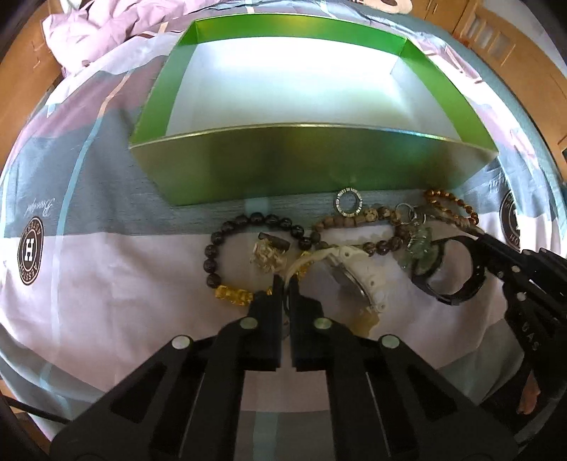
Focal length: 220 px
Question: What's the depth to the surface at (105, 240)?
[A] 23.8 in
[B] 5.3 in
[C] 14.4 in
[D] 8.7 in
Answer: B

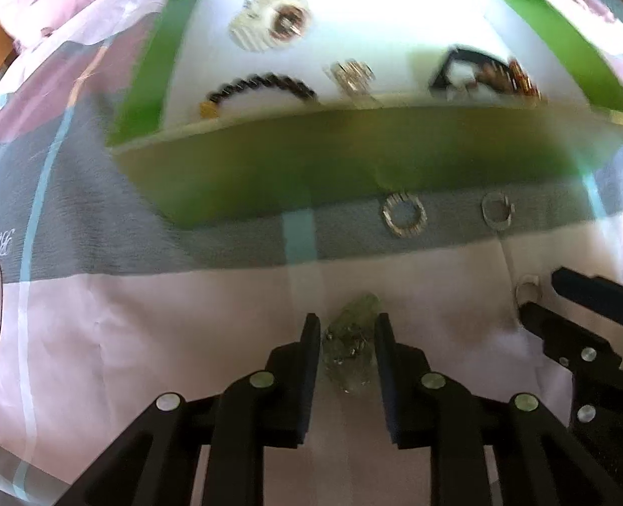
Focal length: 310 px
Question: What's the depth to the surface at (383, 22)?
[A] 37.7 in
[B] 8.0 in
[C] 81.9 in
[D] 17.4 in
Answer: B

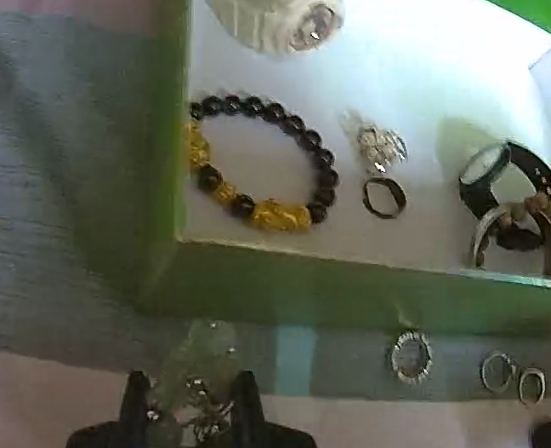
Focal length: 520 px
Question: What's the depth to the surface at (360, 84)?
[A] 5.2 in
[B] 7.5 in
[C] 10.7 in
[D] 3.7 in
Answer: C

